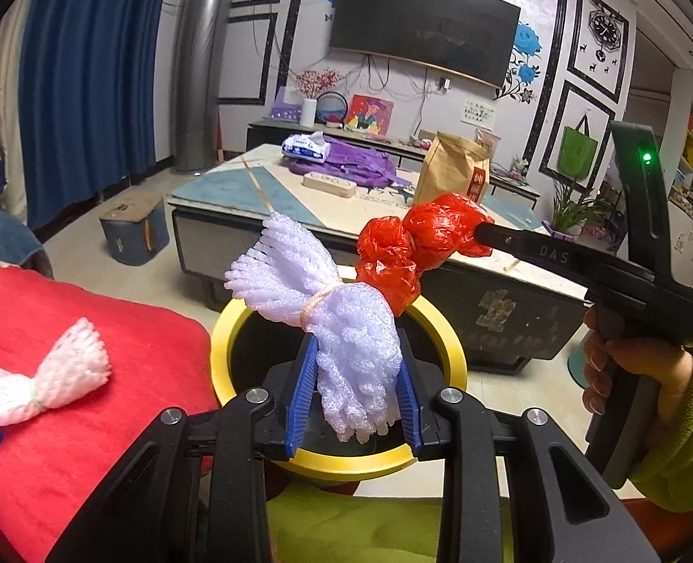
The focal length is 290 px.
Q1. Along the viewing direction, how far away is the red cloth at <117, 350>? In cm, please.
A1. 16.1

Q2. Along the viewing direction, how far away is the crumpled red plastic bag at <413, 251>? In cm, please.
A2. 20.5

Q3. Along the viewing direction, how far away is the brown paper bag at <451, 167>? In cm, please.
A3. 69.2

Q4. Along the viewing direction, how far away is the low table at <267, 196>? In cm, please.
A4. 75.4

